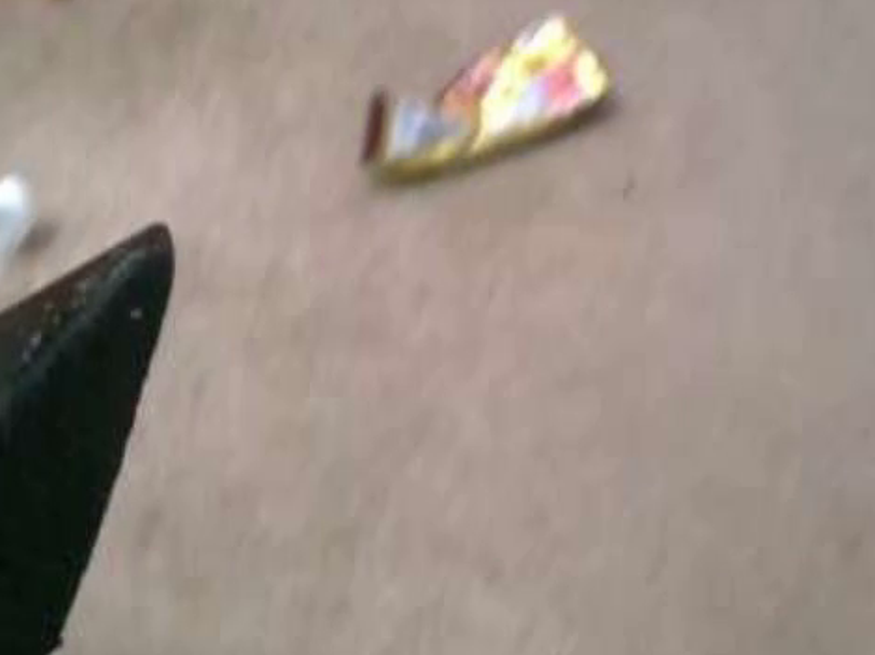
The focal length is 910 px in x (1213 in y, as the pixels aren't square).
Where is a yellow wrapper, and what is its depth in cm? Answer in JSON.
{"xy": [534, 86], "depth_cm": 77.2}
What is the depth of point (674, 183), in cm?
71.2
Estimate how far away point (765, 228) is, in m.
0.68
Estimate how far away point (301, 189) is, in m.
0.72
